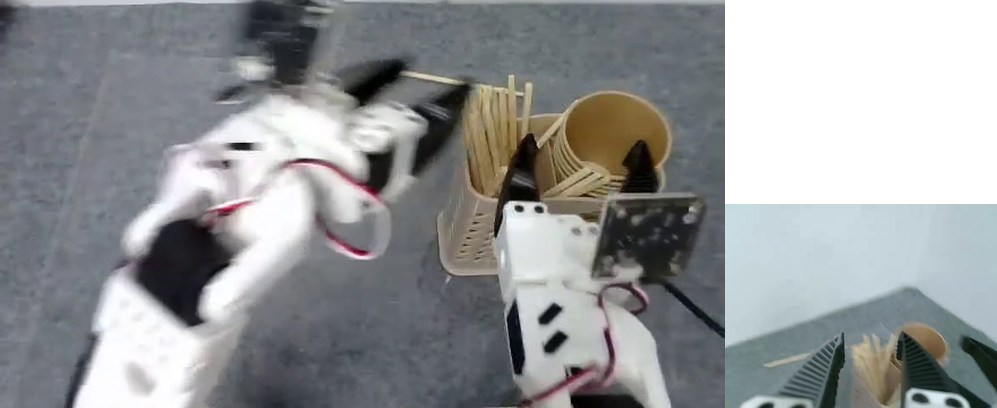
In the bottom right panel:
> Is distance camera to point [875, 298] smaller than 140 centimetres?
[A] Yes
[B] No
[A]
> What is the distance between the camera and the cup at [926, 337]?
[A] 15.9 centimetres
[B] 31.5 centimetres
[C] 22.3 centimetres
[D] 44.3 centimetres
[B]
> The loose chopstick at [786, 360] vs point [846, 341]: is the first one nearer the camera?
[A] No
[B] Yes
[B]
